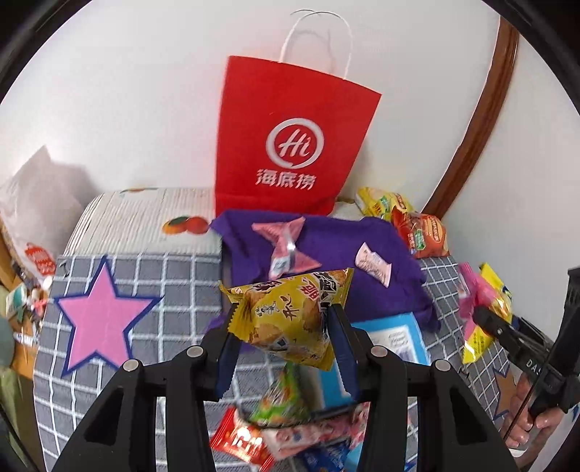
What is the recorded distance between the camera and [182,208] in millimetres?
380

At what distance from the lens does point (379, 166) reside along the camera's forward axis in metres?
0.510

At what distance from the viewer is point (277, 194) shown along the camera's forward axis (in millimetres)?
370

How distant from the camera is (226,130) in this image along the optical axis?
0.263m

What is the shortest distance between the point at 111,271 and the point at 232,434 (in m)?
0.268

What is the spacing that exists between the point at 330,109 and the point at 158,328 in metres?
0.367

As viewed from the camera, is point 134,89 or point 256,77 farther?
point 134,89

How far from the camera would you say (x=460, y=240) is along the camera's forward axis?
0.581 m

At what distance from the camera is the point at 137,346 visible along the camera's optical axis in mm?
207

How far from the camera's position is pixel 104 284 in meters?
0.236

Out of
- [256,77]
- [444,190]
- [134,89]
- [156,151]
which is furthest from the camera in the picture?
[444,190]

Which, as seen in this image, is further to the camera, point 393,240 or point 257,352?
point 393,240

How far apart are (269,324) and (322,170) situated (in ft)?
1.008

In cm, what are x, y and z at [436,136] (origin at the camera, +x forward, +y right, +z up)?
(45.9, 42.2, 32.6)

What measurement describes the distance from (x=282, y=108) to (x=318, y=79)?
0.063m

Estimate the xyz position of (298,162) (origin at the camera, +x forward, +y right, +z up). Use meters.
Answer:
(0.326, 0.019, 0.138)

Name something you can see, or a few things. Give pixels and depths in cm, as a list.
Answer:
- blue box (395,338): 23.2 cm
- red paper bag (290,138): 29.1 cm
- pink star (102,320): 20.7 cm
- yellow chip packet (290,316): 9.6 cm
- purple cloth (326,247): 38.7 cm
- grey checked cloth (174,283): 27.4 cm

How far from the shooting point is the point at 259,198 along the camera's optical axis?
0.370m
